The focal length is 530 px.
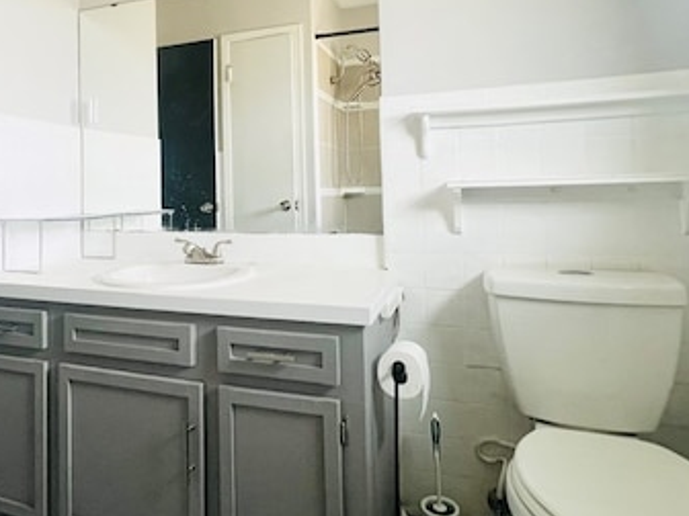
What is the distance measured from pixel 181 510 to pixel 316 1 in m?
1.63

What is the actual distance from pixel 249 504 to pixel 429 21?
1.49 m

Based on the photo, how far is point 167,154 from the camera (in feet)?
6.60

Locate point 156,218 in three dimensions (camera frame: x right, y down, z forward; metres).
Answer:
(-0.77, -0.17, 2.06)

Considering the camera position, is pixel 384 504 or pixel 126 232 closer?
pixel 384 504

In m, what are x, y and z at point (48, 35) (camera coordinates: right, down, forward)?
(-1.16, -0.87, 1.81)

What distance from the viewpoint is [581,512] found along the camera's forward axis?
1163 mm

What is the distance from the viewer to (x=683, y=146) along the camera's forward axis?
1.60m

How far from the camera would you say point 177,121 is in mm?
1981

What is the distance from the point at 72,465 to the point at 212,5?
1.62 metres

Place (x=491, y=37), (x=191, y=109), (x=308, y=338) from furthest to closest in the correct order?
(x=191, y=109) → (x=491, y=37) → (x=308, y=338)

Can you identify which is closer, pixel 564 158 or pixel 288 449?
pixel 288 449

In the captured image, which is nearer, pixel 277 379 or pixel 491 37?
pixel 277 379

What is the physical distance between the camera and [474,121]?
1.69 metres

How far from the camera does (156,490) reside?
4.76 ft

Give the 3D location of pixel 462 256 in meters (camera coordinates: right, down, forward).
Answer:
(0.34, -0.02, 1.76)

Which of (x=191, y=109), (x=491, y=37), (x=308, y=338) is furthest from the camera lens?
(x=191, y=109)

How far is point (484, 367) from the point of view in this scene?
5.88 feet

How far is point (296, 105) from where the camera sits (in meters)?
1.86

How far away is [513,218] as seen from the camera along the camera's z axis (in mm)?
1723

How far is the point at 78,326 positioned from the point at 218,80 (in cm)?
104

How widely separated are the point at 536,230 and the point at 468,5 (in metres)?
0.72

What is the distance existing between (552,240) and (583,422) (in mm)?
487
